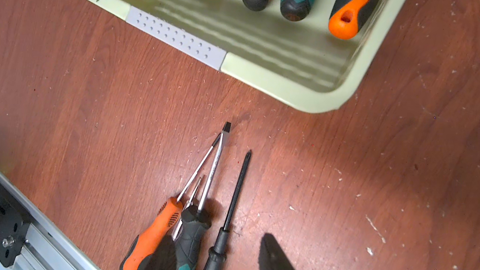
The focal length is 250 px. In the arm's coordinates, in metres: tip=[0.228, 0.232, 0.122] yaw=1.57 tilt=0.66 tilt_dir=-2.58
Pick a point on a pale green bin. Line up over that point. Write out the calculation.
Pale green bin: at (288, 58)
Going straight down, the gripper lands at: (277, 189)
Error right in the picture ≈ 0.010 m
Error up in the picture ≈ 0.099 m
Picture right, in the arm's axes = (cos(yaw), sin(yaw)) = (cos(1.57), sin(1.57)) = (0.001, 1.000)
Picture up, in the arm's axes = (-sin(yaw), cos(yaw)) = (-1.000, 0.001)
Move = error right * picture right + error up * picture up = 0.010 * (0.001, 1.000) + 0.099 * (-1.000, 0.001) = (-0.099, 0.010) m
Goal = tip + move = (0.228, 0.232) + (-0.099, 0.010) = (0.129, 0.242) m
Length of the move = sqrt((-0.099)^2 + 0.010^2) = 0.100 m
Lined up already (within 0.02 m)? 0.100 >= 0.02, so no
